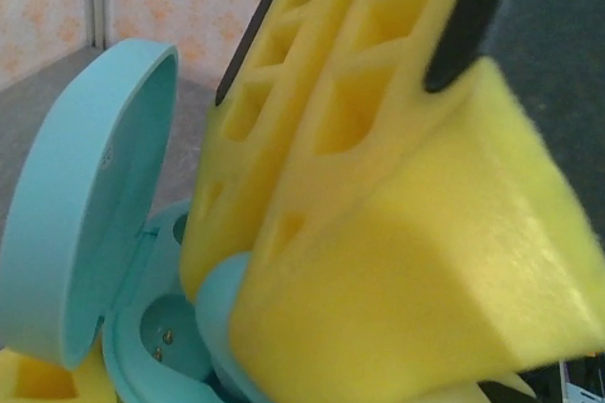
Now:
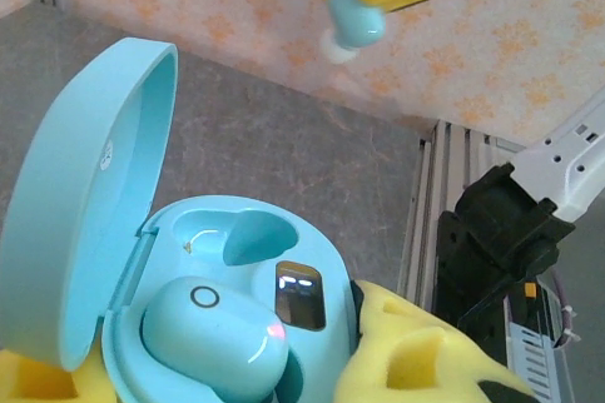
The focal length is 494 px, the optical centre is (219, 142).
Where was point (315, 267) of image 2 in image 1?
moved
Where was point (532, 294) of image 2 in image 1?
[592, 354]
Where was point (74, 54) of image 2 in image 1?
hidden
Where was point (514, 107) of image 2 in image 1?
hidden
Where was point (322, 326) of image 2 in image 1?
moved
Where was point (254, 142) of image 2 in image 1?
hidden
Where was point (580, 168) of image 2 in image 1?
moved
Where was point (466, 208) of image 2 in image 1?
moved
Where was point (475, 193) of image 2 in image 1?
moved
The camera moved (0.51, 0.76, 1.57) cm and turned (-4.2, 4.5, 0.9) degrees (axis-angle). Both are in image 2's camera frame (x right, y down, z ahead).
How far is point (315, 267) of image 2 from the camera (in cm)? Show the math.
Match in image 1: it moved, so can't triangulate
Estimated depth ~ 8.9 cm
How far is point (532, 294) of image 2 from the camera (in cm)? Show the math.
Match in image 1: (592, 354)
Lens distortion: small
With the camera's turn undone = (592, 354) rotated by (4.2, -4.5, -0.9) degrees = (528, 297)
Disparity in x = 528 - 532 = -4 px, too small to triangulate
Estimated depth ~ 53.3 cm
